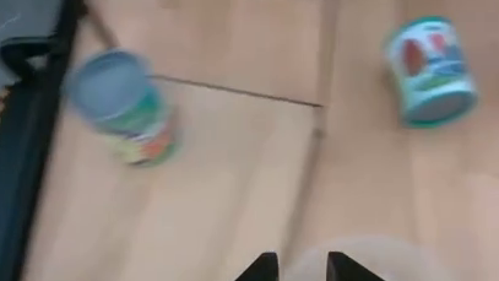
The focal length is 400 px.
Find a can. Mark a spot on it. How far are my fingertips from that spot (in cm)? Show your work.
Where the fingertips would meet: at (300, 267), depth ~ 11.0 cm
Can: at (424, 57), depth ~ 35.9 cm
Forward = object depth - fingertip depth = 35.9 - 11.0 = 24.9 cm
Right of the fingertips ~ 13.6 cm
Down from the fingertips ~ -14.7 cm
Distance = sqrt(forward**2 + right**2 + down**2) = sqrt(24.9**2 + 13.6**2 + (-14.7)**2) = 32.0 cm
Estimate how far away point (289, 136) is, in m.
0.361
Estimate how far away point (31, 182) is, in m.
0.400
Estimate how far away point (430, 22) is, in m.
0.369
